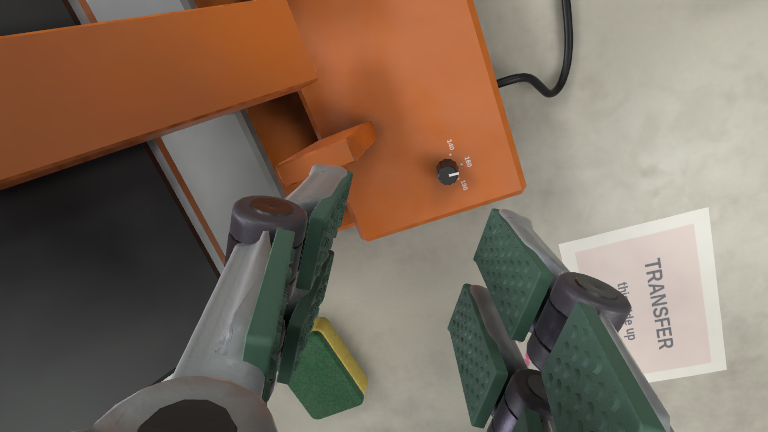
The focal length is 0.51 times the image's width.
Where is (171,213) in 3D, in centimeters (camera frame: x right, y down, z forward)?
(-8.9, -0.1, 16.8)

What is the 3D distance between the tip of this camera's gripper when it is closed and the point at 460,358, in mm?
33

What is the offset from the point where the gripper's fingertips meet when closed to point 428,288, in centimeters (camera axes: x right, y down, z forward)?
(3.7, 5.1, 26.4)

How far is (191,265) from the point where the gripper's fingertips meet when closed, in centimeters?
10.0

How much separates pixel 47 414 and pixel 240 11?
0.169 metres

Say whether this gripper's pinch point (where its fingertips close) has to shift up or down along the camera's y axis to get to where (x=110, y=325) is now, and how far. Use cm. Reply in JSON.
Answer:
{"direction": "down", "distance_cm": 2.2}

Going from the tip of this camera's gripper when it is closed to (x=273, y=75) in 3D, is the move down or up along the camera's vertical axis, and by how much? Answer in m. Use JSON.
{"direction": "up", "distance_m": 0.083}

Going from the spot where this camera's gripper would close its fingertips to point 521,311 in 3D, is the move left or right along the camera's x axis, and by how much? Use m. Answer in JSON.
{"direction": "right", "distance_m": 0.027}

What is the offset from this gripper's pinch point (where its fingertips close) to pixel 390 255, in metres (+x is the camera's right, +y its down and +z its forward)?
(0.000, 0.018, 0.257)

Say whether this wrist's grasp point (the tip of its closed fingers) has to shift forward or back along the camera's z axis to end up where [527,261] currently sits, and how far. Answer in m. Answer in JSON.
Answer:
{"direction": "back", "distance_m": 0.026}

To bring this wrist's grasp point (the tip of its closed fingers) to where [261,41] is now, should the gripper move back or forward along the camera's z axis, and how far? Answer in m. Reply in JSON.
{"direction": "forward", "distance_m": 0.051}

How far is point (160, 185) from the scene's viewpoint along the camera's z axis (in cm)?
16.6

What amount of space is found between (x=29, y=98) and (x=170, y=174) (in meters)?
0.060

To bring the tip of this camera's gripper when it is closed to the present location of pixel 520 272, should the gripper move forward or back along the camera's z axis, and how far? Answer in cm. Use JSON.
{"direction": "back", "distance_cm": 2.4}

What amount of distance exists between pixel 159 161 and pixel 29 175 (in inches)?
2.10

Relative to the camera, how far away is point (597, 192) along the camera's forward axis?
340mm

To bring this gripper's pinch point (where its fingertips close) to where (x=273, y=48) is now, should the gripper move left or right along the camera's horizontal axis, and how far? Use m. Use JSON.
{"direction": "left", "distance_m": 0.057}

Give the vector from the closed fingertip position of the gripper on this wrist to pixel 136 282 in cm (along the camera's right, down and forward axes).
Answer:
(-10.4, 0.7, 3.1)

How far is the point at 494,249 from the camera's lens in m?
0.124

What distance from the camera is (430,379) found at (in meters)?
0.428
